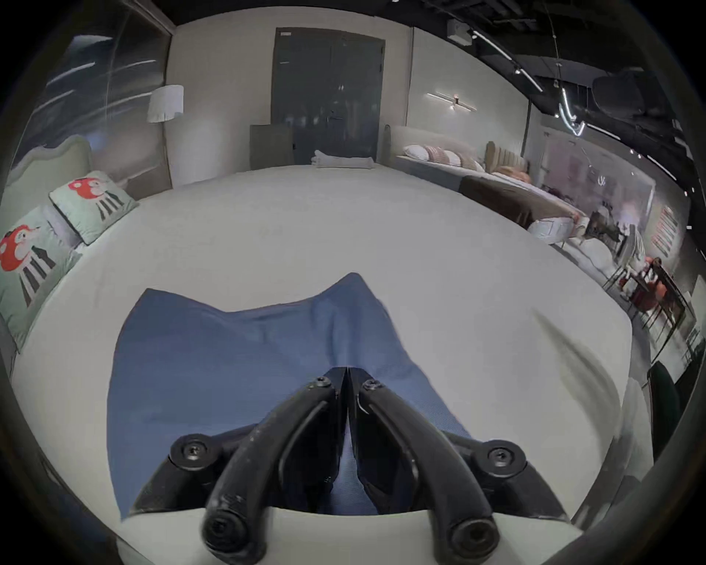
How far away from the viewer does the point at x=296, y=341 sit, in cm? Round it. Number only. 17
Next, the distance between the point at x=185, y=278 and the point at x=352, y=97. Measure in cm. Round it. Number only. 301
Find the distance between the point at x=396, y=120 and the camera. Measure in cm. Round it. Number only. 239
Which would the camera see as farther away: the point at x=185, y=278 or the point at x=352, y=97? point at x=352, y=97
